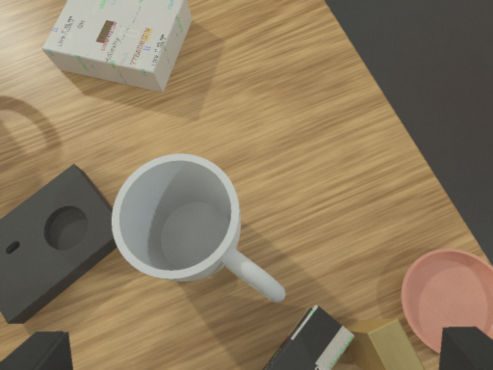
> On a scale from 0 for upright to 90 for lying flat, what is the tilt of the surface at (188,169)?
roughly 2 degrees
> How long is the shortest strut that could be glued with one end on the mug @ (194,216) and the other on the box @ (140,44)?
roughly 9.2 centimeters
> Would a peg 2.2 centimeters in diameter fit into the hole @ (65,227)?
yes
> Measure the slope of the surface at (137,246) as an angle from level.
roughly 86 degrees
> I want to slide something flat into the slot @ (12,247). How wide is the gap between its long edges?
roughly 0.6 centimeters
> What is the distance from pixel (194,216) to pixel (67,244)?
roughly 9.1 centimeters
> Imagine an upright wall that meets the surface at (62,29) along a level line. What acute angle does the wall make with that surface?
roughly 90 degrees
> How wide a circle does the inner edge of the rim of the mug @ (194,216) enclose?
roughly 6.4 centimeters
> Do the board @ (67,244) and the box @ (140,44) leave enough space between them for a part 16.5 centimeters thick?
no
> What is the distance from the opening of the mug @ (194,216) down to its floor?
roughly 6.3 centimeters
